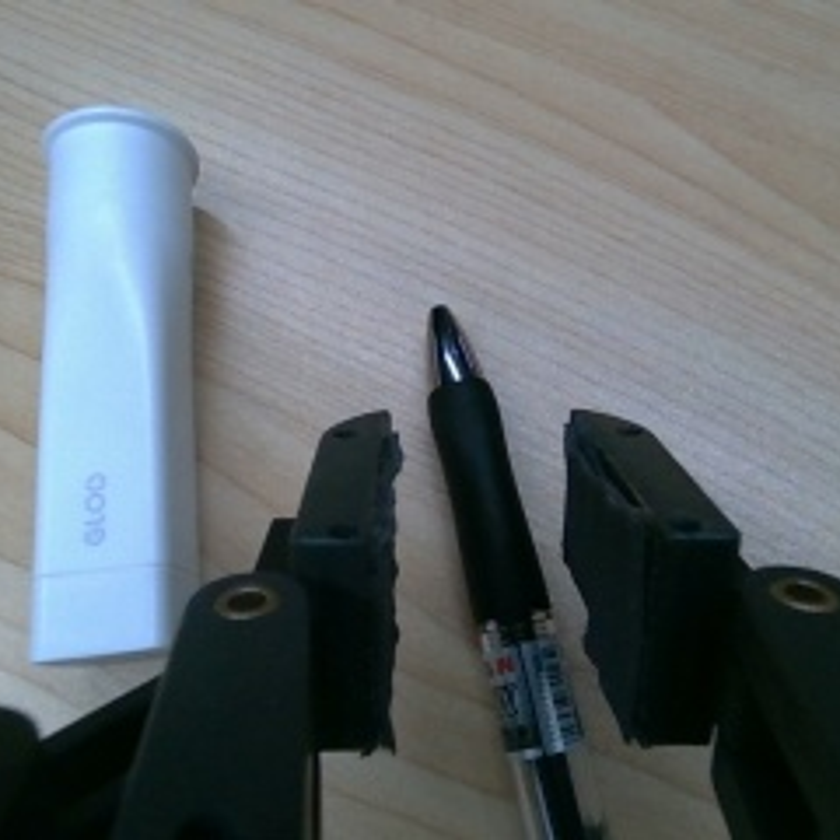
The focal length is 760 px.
Input: Would the white tube be on the right or left hand side of a person facing the camera head-on?
Output: right
Input: Which side of the frame should the arm head for if it wants to touch the white tube: left or right?
Output: left
